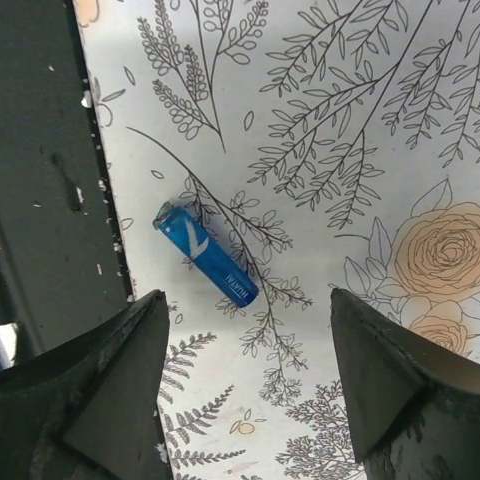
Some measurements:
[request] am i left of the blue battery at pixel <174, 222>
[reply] no
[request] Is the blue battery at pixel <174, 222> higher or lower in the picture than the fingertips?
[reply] higher
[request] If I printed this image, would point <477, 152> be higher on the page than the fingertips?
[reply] yes
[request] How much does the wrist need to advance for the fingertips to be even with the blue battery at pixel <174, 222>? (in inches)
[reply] 0.5
